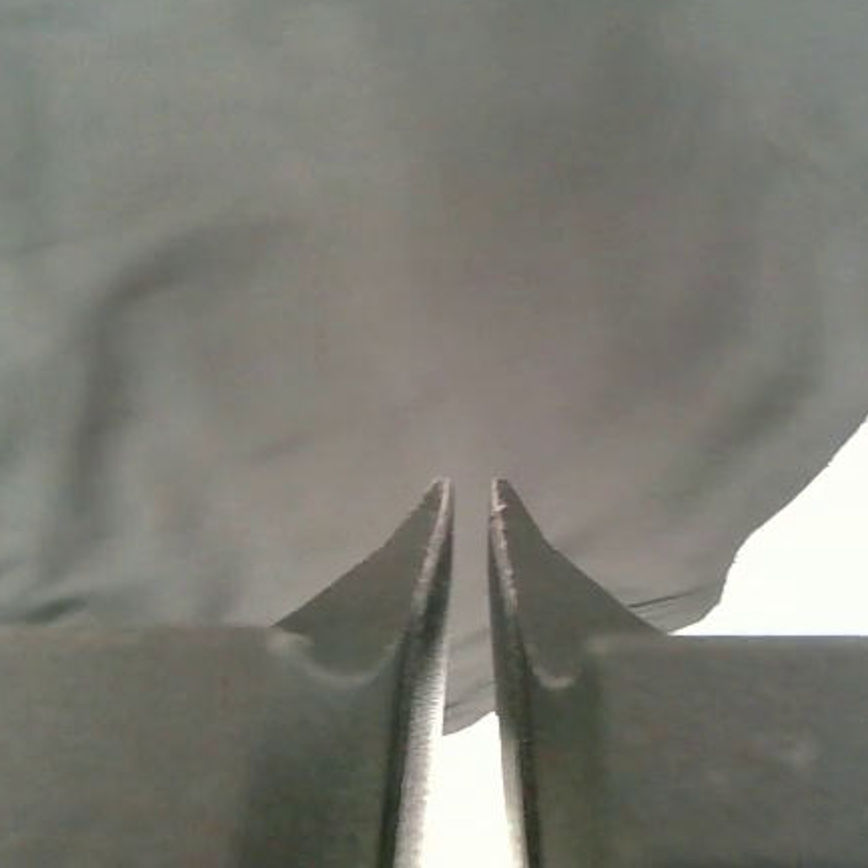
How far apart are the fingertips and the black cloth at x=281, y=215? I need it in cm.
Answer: 14.4
